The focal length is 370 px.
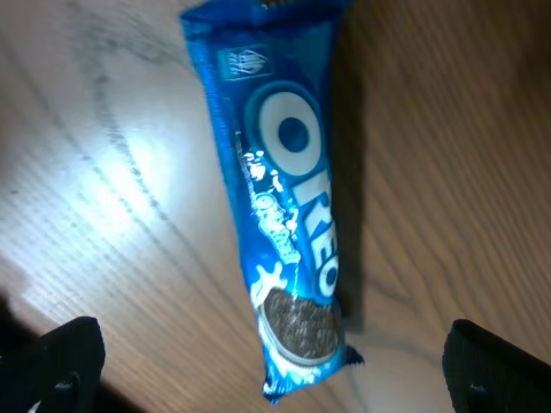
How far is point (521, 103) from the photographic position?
0.157m

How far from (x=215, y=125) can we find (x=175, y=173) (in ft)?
0.168

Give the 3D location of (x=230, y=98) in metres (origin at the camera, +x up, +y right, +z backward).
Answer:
(0.036, -0.015, -0.124)

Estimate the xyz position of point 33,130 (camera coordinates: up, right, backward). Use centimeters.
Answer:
(3.5, -11.1, -16.9)

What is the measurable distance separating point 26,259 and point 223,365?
5.19 inches

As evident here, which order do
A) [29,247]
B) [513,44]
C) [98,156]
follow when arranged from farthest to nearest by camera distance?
[29,247]
[98,156]
[513,44]

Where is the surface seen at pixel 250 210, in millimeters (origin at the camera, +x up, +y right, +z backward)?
(-2, -10, -144)

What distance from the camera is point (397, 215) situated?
184mm

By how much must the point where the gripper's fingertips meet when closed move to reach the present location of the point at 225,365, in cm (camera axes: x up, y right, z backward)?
(-6.8, -3.0, -14.2)

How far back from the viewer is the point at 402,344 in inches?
8.82

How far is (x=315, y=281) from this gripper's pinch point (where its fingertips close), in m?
0.060

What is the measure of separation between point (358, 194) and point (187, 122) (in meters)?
0.086

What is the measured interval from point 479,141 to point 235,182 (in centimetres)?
11.0

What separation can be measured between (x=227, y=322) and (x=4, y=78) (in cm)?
16.6

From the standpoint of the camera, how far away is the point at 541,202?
17.8cm

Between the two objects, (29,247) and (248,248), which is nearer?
(248,248)

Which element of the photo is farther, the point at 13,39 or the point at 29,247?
the point at 29,247

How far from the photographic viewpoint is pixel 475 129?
16.3 cm

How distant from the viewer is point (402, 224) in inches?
7.32

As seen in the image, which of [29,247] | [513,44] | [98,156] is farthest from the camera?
[29,247]

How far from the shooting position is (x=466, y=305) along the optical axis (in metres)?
0.208

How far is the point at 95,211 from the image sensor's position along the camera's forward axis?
0.188 meters

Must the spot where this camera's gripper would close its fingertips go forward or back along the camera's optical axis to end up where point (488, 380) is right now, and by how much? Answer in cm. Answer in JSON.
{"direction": "back", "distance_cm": 1.9}

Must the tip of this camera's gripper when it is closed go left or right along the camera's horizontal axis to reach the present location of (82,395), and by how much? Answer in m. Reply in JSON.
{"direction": "left", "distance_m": 0.045}

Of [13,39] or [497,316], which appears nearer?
[13,39]

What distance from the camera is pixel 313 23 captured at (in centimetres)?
12.4

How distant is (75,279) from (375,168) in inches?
6.86
